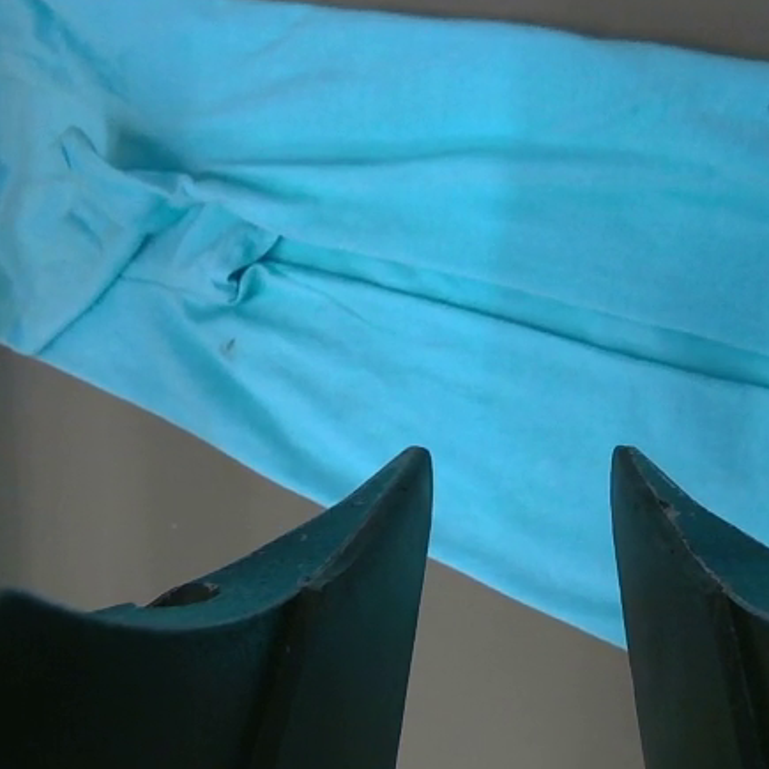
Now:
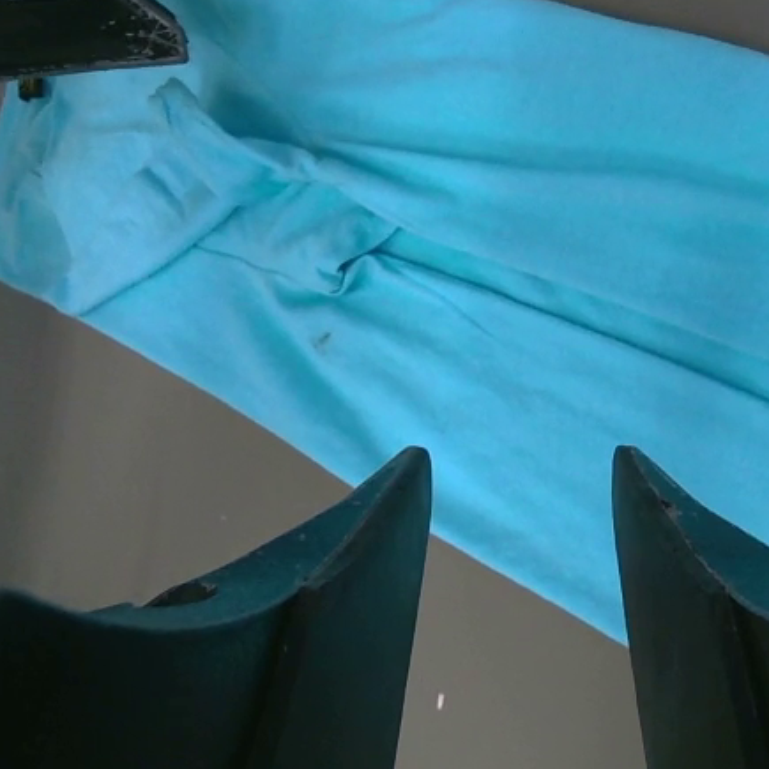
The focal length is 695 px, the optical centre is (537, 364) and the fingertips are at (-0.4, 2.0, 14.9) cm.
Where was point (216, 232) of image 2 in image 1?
[134, 261]
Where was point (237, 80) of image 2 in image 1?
[131, 121]
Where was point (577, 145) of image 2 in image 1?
[410, 137]
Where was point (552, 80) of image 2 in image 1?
[382, 81]
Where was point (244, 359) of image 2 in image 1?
[170, 374]
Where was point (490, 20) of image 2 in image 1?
[327, 35]
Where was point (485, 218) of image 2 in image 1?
[345, 215]
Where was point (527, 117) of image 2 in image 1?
[367, 118]
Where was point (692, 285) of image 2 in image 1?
[521, 249]
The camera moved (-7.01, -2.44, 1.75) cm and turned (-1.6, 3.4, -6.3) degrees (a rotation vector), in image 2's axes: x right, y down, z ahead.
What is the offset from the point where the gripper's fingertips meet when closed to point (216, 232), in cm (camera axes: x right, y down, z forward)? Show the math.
In image 1: (134, 261)
Lens distortion: small
Corrected for the turn = (134, 261) rotated by (1.6, -3.4, 6.3) degrees = (90, 189)
Parallax in x = 90 - 216 = -126 px
Pixels from centre = 90 - 537 = -447 px
Depth = (focal length * move right - pixels from centre * move ahead) / parallax = (695 * (-7.01) - (-447) * 1.75) / (-126) = (-4871.95 - (-782.25)) / (-126) = -4089.7 / (-126) = 32.5 cm
Right of the camera ≈ -15.2 cm
Down from the camera ≈ -6.3 cm
From the fingertips = (right, down, depth) - fingertips = (-15.2, -6.3, 32.5) - (-0.4, 2.0, 14.9) = (-14.8, -8.3, 17.6) cm
Between the fingers? no
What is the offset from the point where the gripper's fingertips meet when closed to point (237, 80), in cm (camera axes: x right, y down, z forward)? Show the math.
In image 1: (131, 121)
Lens distortion: small
Corrected for the turn = (131, 121) rotated by (1.6, -3.4, 6.3) degrees = (101, 42)
Parallax in x = 101 - 237 = -136 px
Pixels from centre = 101 - 537 = -436 px
Depth = (focal length * move right - pixels from centre * move ahead) / parallax = (695 * (-7.01) - (-436) * 1.75) / (-136) = (-4871.95 - (-763)) / (-136) = -4108.95 / (-136) = 30.2 cm
Right of the camera ≈ -13.2 cm
Down from the camera ≈ -12.5 cm
From the fingertips = (right, down, depth) - fingertips = (-13.2, -12.5, 30.2) - (-0.4, 2.0, 14.9) = (-12.8, -14.5, 15.3) cm
Between the fingers? no
